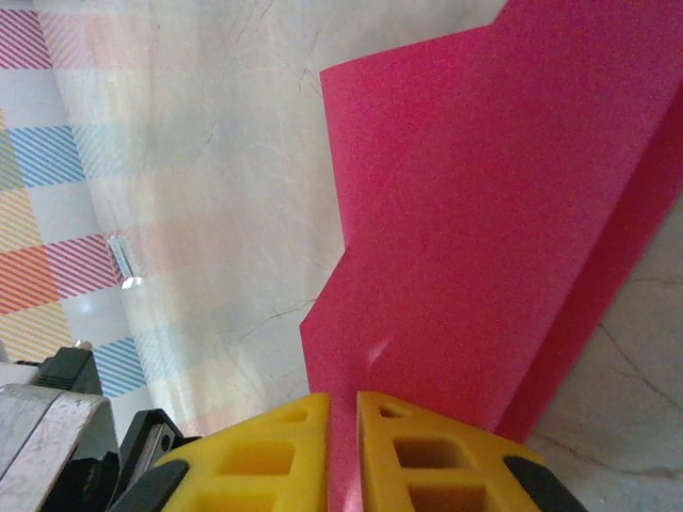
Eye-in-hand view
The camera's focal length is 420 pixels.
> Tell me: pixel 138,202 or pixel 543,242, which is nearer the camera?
pixel 543,242
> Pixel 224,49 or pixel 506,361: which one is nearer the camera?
pixel 506,361
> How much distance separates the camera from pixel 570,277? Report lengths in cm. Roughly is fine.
7 centimeters
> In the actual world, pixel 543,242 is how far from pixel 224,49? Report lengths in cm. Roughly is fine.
13 centimeters
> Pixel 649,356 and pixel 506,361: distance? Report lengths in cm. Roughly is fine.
2 centimeters
